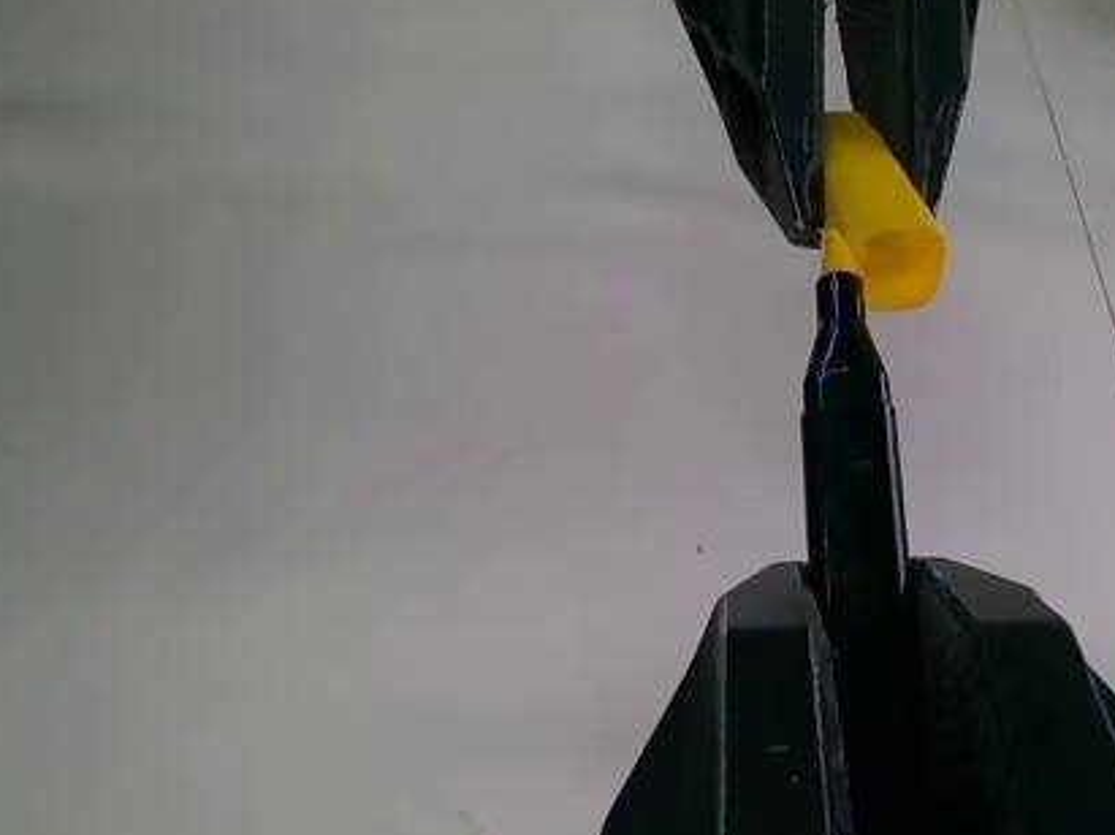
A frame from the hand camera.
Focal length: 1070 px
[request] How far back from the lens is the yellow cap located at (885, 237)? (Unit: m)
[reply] 0.123 m.
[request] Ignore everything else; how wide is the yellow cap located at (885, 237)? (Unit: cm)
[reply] Close to 1.2 cm.
